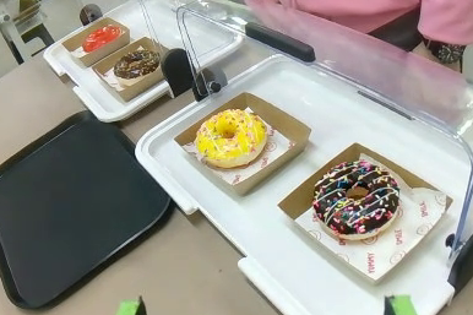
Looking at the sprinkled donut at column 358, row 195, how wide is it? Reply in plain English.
Just about 88 mm.

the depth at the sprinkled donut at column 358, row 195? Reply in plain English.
Approximately 445 mm.

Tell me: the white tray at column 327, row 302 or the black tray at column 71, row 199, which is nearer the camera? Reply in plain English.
The white tray is the nearer one.

